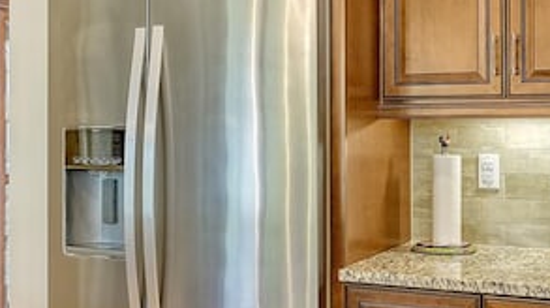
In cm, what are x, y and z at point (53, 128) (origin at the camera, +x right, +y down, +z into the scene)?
(-69, -8, 255)

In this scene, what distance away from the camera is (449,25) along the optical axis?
229 centimetres

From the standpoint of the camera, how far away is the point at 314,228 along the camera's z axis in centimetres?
214

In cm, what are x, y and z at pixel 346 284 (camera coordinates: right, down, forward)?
(20, 36, 218)

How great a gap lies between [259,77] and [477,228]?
93cm

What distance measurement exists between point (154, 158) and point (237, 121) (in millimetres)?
279

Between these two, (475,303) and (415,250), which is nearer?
(475,303)

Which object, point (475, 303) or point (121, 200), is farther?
point (121, 200)

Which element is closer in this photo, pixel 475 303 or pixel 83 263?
pixel 475 303

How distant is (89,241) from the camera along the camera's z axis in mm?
2499

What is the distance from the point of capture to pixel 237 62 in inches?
87.3

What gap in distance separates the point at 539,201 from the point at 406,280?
26.4 inches

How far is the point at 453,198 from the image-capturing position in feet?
8.00

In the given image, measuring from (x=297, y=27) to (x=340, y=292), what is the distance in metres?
0.73

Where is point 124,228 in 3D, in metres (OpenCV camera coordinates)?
(-0.44, 0.22, 2.39)

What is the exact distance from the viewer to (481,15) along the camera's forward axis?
224 centimetres

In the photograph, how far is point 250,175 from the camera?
7.24 ft

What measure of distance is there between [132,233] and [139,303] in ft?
0.67

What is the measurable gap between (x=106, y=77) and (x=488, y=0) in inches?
45.2

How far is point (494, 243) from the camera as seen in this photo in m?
2.57

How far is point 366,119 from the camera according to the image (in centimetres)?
232
